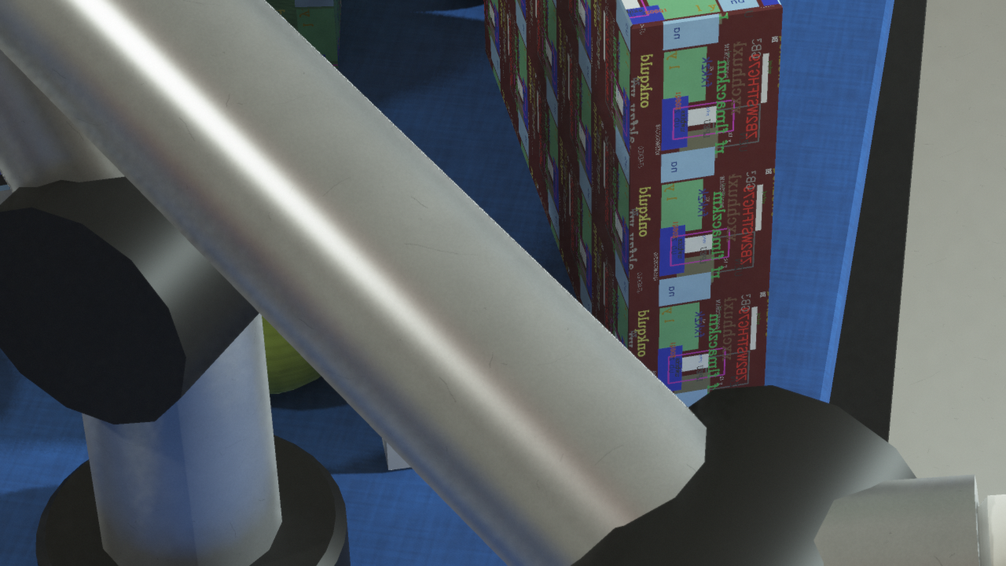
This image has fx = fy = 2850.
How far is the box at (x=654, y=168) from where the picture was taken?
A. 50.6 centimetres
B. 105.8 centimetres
B.
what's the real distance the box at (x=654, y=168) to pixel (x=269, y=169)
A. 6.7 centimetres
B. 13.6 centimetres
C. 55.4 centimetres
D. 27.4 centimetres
D.
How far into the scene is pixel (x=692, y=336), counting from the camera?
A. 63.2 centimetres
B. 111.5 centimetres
B.
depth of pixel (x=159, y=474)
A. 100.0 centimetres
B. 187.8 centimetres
A.
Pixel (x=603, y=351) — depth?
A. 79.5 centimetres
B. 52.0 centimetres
A.
